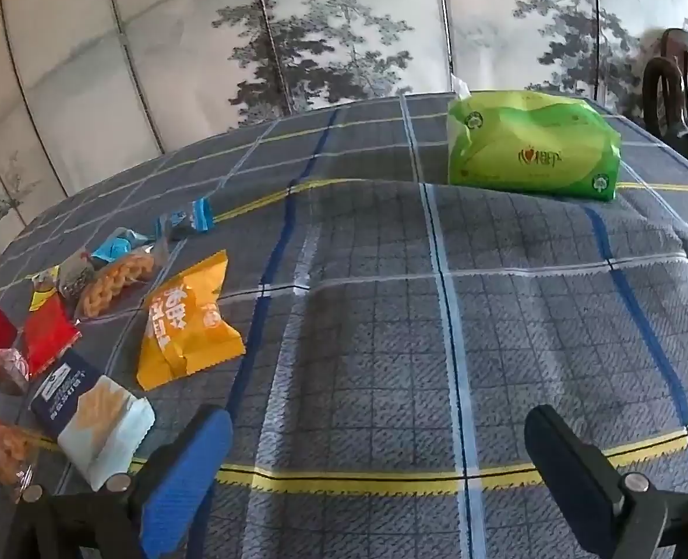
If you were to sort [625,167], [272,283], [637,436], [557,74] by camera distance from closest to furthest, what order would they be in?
[637,436]
[272,283]
[625,167]
[557,74]

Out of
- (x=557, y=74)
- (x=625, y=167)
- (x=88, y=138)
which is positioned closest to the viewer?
(x=625, y=167)

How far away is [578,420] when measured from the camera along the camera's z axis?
11.0cm

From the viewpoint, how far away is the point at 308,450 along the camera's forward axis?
128 mm

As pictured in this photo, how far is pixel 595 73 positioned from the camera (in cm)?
79.2

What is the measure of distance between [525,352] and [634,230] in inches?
4.93

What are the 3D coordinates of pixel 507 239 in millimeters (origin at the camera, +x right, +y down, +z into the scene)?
(94, -24, 192)

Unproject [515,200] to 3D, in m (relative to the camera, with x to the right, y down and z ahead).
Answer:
(0.107, -0.052, 0.205)

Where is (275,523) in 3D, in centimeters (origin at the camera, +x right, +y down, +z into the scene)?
(-2.7, 8.8, 10.7)

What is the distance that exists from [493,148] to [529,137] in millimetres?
28

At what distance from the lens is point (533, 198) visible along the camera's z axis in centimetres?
20.5

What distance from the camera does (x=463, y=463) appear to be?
0.111 metres

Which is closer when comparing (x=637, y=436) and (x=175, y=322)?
(x=637, y=436)

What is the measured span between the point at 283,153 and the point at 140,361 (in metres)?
0.302

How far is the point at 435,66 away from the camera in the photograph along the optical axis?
89.9 centimetres

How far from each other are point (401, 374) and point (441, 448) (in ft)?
0.121

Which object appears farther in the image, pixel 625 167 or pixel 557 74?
pixel 557 74

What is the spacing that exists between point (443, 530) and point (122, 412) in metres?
0.150

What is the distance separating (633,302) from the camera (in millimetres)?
143

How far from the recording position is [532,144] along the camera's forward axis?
0.692 feet

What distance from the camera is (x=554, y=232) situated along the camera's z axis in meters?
0.184

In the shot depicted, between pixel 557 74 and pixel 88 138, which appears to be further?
pixel 88 138

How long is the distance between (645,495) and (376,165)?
1.031 feet
